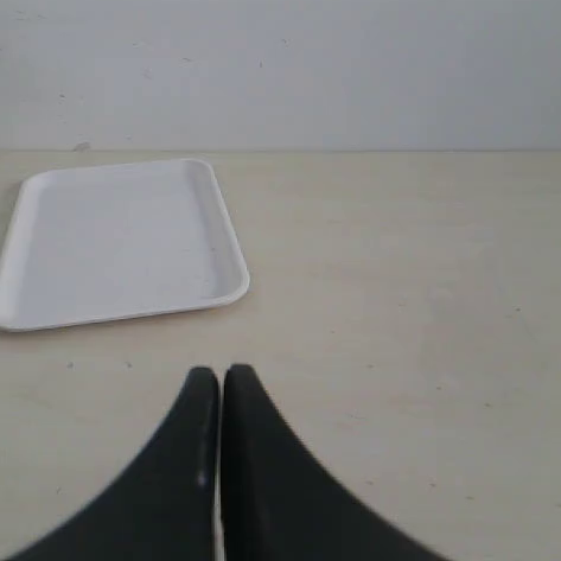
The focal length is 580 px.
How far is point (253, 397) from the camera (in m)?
0.10
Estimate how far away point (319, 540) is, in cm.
6.3
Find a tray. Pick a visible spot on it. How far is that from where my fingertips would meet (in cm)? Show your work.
Where the fingertips would meet: at (222, 406), depth ≈ 12.0 cm
Tray: at (128, 240), depth ≈ 52.2 cm
Forward = object depth - fingertip depth = 52.2 - 12.0 = 40.2 cm
Right of the fingertips ≈ -8.6 cm
Down from the fingertips ≈ -4.2 cm
Straight-line distance = √(forward² + right² + down²) = √(40.2² + (-8.6)² + (-4.2)²) = 41.3 cm
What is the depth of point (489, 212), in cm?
54.6
